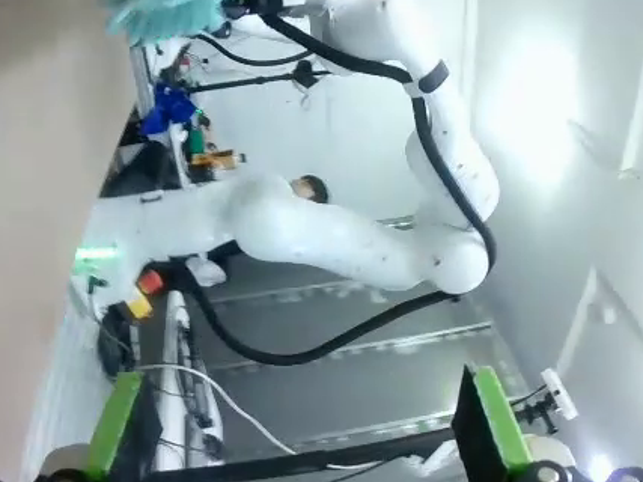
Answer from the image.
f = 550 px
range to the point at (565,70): 272.8 centimeters
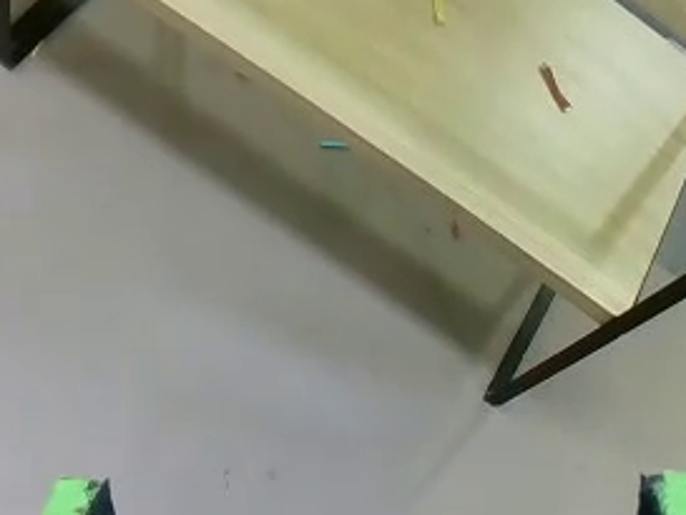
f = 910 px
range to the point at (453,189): 44.3 centimeters
